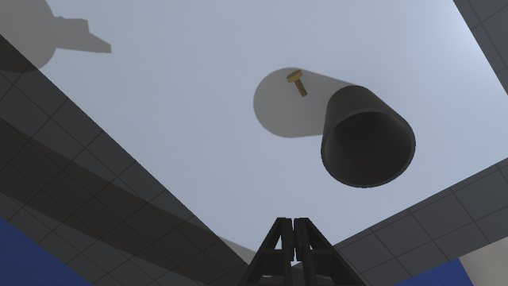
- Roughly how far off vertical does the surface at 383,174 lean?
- About 8°.
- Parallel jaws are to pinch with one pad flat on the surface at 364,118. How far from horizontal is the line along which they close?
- About 90°.
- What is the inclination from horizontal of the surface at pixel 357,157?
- About 82°.
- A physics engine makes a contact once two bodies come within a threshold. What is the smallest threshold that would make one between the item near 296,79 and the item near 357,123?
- About 0.021m.
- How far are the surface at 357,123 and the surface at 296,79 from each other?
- About 0.074m.
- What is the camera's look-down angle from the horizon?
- About 62°.
